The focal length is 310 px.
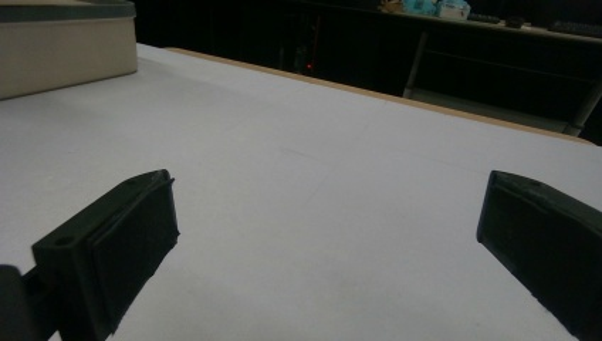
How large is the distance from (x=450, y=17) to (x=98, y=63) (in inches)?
61.27

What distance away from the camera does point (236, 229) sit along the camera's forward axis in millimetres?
212

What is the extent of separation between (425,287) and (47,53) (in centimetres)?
46.0

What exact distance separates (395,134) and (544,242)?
0.323m

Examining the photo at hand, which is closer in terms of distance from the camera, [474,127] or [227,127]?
[227,127]

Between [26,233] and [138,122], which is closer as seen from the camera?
[26,233]

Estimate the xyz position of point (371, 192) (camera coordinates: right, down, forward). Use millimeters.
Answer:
(62, 19, 269)

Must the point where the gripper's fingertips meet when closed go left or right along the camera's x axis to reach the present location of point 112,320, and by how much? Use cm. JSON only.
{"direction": "left", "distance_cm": 4.6}

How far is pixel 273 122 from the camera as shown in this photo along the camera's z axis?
14.44 inches

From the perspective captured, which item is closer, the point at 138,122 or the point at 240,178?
the point at 240,178

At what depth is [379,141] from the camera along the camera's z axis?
0.359 meters

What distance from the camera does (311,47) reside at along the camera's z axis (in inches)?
68.93

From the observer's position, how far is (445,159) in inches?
13.34

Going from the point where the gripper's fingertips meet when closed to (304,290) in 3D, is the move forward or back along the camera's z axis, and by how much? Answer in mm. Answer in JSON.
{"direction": "forward", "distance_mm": 65}

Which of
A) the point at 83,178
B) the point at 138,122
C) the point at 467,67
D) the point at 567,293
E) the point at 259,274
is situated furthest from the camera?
the point at 467,67

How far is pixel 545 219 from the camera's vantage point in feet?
0.231

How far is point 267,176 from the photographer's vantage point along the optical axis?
0.270 meters

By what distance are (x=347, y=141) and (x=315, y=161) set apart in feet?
0.207

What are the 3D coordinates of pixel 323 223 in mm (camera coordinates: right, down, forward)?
(17, 39, 227)

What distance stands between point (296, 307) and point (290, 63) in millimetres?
1809

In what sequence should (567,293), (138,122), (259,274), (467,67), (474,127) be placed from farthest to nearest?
(467,67), (474,127), (138,122), (259,274), (567,293)

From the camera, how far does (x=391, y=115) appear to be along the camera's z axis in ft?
1.428

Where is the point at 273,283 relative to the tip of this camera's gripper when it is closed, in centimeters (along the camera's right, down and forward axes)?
(-2.5, 5.9, 6.7)

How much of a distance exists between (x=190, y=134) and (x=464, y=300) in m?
0.277

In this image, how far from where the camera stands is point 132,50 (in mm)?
447

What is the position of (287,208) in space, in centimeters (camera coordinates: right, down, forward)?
(-1.0, 2.9, 23.7)

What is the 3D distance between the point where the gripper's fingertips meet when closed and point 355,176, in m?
0.180
